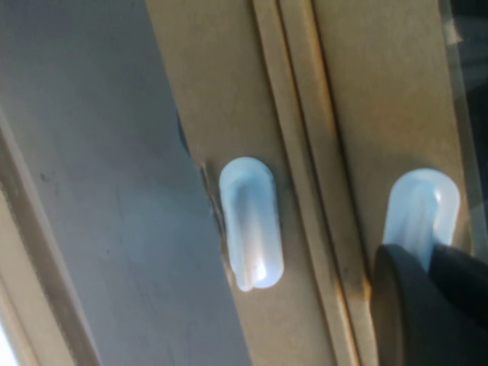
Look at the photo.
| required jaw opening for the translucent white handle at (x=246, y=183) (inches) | 0.6 |
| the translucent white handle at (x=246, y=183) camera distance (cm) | 12.1 |
